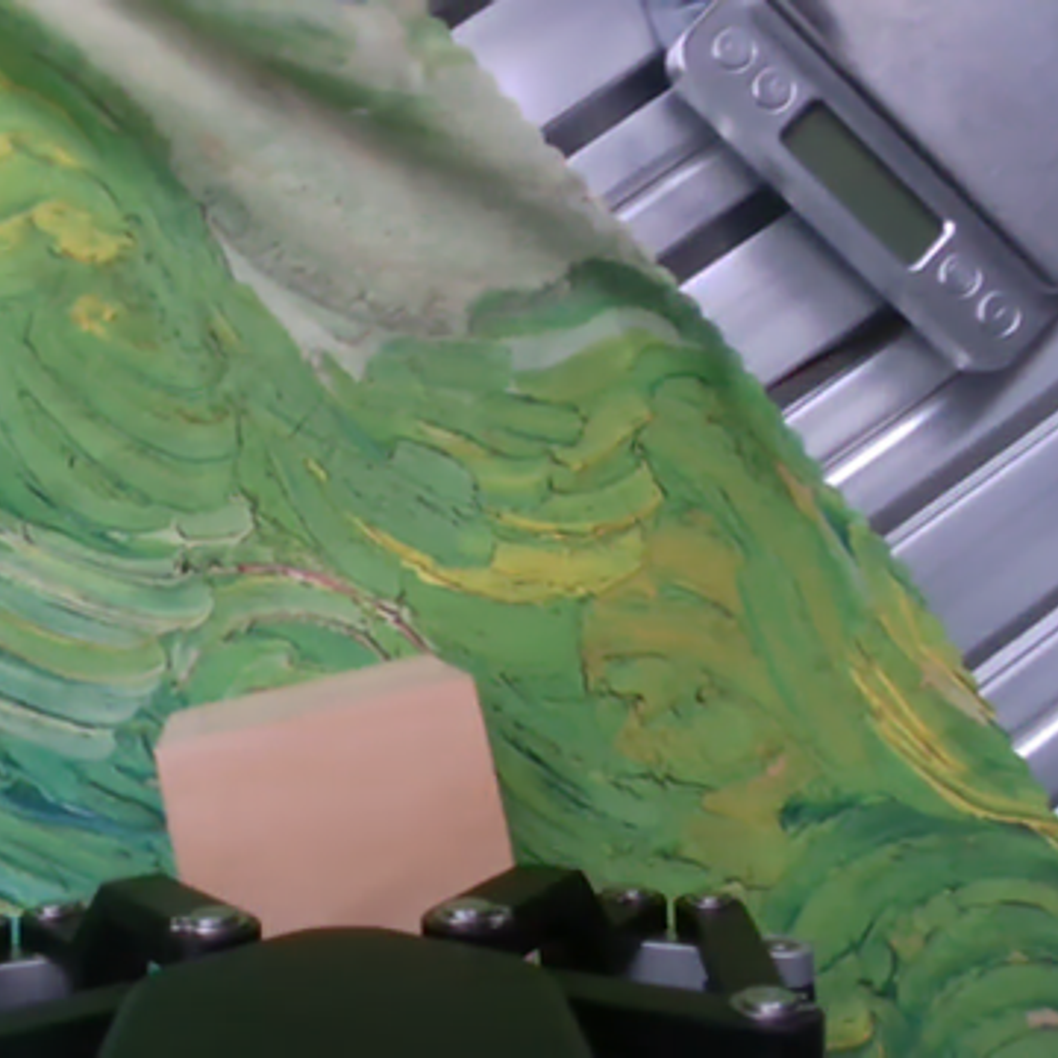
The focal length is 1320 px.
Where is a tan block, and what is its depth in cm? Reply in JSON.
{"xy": [327, 777], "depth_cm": 24.2}
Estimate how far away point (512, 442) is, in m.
0.305
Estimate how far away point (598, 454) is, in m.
0.305
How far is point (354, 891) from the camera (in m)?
0.241
